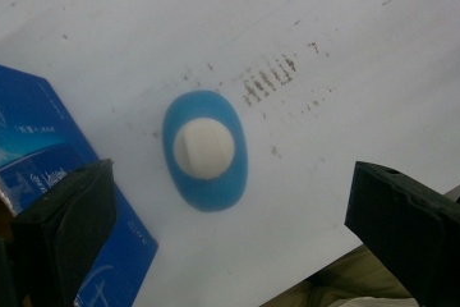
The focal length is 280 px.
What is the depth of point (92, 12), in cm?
32.2
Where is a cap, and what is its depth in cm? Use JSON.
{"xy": [203, 149], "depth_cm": 14.2}
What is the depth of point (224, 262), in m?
0.35
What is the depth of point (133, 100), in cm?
33.2
